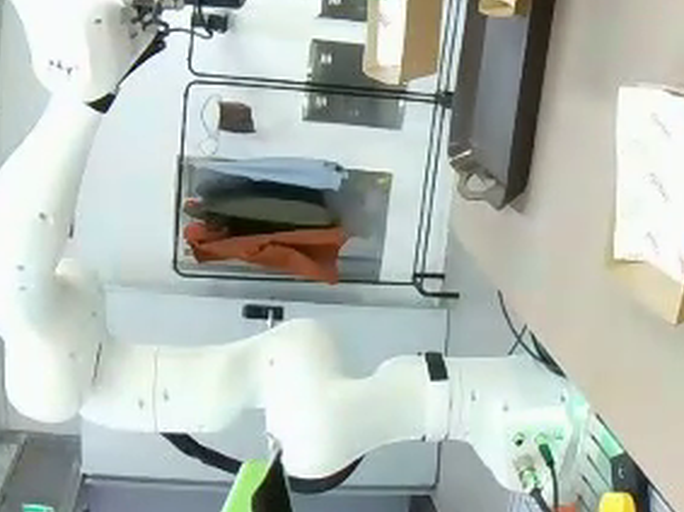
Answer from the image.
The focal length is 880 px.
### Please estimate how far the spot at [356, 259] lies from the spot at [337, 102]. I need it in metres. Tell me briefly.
approx 0.82 m

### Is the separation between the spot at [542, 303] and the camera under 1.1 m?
Yes.

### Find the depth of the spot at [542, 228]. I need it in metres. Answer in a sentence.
The camera is 0.85 m from the spot at [542, 228].

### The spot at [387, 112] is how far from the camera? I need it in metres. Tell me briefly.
4.44 m.

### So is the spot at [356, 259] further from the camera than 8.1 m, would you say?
No.

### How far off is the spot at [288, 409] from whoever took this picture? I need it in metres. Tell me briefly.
Maybe 1.04 m.

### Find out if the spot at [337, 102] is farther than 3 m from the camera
Yes.

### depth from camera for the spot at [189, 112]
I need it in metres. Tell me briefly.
4.36 m or so.

